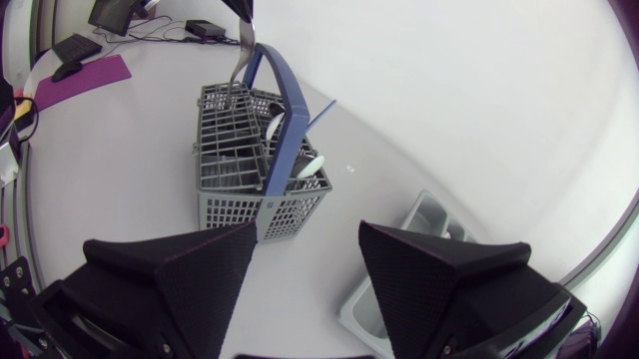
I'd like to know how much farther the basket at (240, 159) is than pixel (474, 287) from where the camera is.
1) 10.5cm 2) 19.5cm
2)
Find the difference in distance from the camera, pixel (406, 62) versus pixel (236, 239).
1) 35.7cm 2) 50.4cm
2)
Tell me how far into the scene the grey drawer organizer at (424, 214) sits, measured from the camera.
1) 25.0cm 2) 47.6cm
2)
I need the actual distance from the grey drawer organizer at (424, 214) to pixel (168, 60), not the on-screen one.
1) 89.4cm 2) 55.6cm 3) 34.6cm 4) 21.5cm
1)
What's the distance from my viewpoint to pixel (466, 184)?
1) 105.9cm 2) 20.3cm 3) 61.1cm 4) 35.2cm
3)
